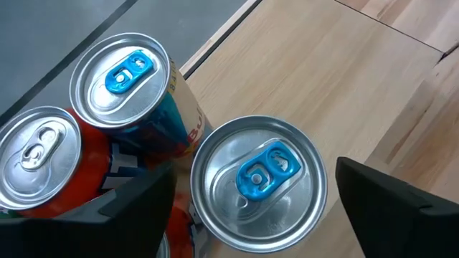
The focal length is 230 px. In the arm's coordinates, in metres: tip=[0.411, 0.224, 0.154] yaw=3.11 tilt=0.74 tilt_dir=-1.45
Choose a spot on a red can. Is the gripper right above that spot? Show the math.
Red can: at (36, 154)
Where the gripper would land: (259, 196)
Gap right in the picture: about -0.103 m
Gap up in the picture: about 0.009 m
Picture right, in the arm's axes = (cos(yaw), sin(yaw)) = (cos(3.11), sin(3.11)) = (-1.000, 0.032)
Picture up, in the arm's axes = (-sin(yaw), cos(yaw)) = (-0.032, -1.000)
Move = gap right * picture right + gap up * picture up = -0.103 * (-1.000, 0.032) + 0.009 * (-0.032, -1.000) = (0.103, -0.012) m
Target = tip + move = (0.411, 0.224) + (0.103, -0.012) = (0.514, 0.212) m
Length of the move = sqrt(0.103^2 + (-0.012)^2) = 0.104 m
Lined up (within 0.02 m)? 0.104 >= 0.02, so no
